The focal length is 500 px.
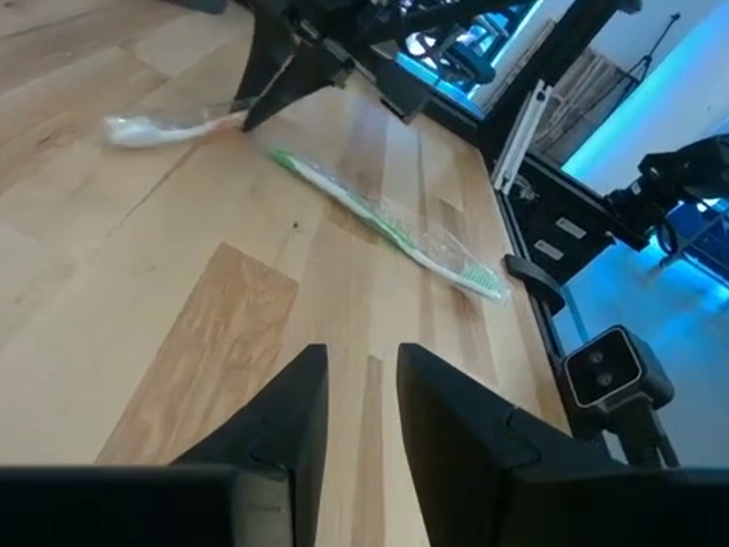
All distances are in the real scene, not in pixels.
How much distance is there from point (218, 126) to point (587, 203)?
54.5 centimetres

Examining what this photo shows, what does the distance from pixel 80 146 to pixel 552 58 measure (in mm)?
547

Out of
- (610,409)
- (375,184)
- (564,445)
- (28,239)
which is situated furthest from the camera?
(375,184)

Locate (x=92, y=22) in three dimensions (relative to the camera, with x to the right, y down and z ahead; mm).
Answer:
(-196, -181, 342)

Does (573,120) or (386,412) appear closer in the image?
(386,412)

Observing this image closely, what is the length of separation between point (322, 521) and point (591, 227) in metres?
0.65

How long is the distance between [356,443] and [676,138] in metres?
4.49

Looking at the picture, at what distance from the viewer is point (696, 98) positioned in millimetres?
3750

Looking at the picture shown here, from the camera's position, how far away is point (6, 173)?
7.93 inches

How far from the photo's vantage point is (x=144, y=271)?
0.676ft

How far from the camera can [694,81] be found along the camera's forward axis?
12.203 ft

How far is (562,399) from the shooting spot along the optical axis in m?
0.32

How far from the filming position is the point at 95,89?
0.28m

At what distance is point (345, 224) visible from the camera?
0.33m

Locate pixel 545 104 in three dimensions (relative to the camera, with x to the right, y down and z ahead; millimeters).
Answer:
(217, -202, 614)

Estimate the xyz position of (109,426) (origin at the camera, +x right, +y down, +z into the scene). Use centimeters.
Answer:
(-8.2, 4.9, 15.3)

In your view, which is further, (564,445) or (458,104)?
(458,104)

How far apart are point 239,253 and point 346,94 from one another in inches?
13.43

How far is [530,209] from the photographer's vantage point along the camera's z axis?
27.83 inches

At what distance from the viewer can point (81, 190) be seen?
21.9 centimetres

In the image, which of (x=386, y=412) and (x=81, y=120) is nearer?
(x=386, y=412)

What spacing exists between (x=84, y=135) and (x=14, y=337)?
5.37 inches

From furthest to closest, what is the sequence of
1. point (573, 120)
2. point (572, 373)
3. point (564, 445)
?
1. point (573, 120)
2. point (572, 373)
3. point (564, 445)
